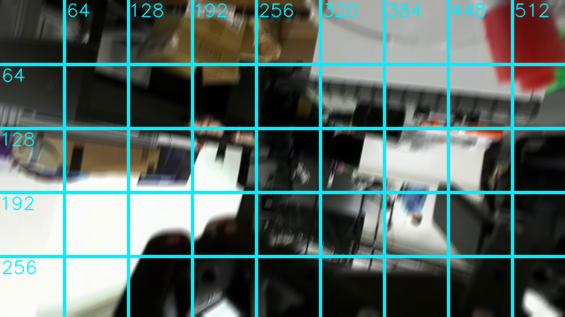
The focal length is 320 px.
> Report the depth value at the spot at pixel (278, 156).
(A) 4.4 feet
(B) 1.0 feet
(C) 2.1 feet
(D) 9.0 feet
D
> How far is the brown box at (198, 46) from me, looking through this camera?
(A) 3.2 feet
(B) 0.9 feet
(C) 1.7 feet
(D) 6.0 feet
A
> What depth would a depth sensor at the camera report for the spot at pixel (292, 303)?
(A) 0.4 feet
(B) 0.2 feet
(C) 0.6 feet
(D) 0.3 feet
D
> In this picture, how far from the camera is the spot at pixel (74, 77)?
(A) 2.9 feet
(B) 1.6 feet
A
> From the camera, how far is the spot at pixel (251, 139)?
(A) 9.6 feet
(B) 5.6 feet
B
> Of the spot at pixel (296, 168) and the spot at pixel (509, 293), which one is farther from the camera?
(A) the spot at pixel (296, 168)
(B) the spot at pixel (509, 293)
A
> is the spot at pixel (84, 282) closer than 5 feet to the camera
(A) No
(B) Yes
A
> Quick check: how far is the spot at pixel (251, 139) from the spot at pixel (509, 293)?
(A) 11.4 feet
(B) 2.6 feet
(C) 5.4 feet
C
